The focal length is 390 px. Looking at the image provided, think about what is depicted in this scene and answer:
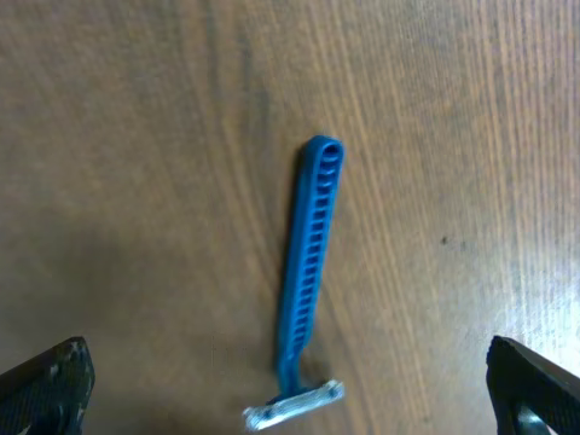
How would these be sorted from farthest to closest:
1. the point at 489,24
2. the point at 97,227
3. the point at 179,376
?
1. the point at 179,376
2. the point at 97,227
3. the point at 489,24

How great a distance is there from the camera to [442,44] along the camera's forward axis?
12.5 centimetres

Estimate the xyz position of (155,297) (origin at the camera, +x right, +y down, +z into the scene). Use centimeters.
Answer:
(-5.5, 3.3, 15.9)

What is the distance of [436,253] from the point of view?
15.3cm

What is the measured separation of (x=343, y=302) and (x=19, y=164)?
0.434 feet

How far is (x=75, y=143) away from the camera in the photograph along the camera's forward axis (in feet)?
0.440

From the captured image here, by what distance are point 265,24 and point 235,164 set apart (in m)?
0.046

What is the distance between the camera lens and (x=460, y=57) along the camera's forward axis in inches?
4.96

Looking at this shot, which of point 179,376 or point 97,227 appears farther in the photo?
point 179,376

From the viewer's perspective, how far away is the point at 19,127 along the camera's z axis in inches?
5.19

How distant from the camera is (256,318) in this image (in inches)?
6.42

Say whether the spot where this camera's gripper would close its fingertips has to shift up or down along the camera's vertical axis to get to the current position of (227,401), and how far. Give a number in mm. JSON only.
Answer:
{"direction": "down", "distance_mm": 51}

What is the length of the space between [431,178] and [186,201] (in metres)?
0.089

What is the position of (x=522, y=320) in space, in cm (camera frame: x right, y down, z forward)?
(9.7, 4.3, 16.6)

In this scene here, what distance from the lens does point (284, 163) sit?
0.138 m

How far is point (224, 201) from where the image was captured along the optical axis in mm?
143

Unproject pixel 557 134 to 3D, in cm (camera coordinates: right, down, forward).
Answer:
(9.2, -2.8, 13.6)

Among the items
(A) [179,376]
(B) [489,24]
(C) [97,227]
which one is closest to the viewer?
(B) [489,24]

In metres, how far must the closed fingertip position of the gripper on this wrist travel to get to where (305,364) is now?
0.084

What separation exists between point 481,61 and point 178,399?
18.4 cm

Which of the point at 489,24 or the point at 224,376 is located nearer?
the point at 489,24

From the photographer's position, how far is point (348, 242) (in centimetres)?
15.0

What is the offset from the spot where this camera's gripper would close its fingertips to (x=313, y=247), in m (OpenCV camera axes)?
(0.011, -0.024, 0.049)

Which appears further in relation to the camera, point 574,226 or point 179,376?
point 179,376

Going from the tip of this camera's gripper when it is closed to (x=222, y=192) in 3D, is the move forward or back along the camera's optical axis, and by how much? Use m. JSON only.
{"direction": "forward", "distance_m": 0.047}

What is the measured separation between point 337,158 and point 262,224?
3.8 cm
